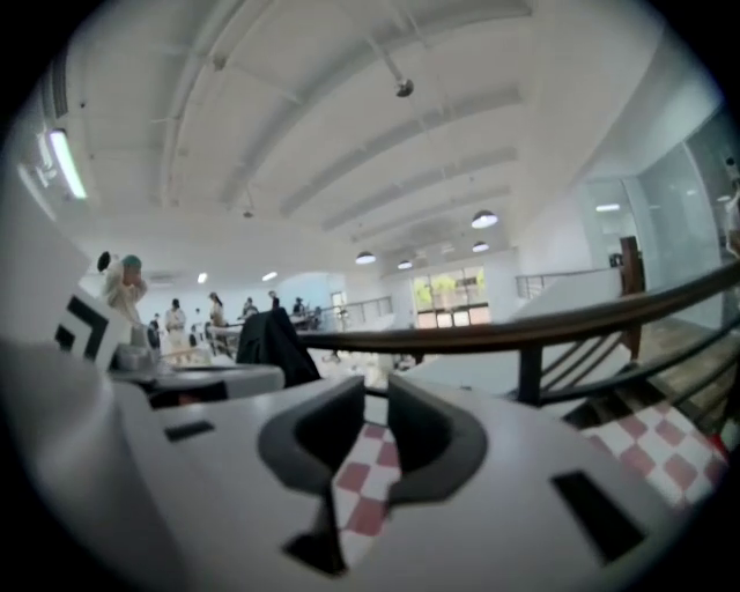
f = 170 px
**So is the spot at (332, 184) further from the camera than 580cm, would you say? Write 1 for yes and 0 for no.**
0

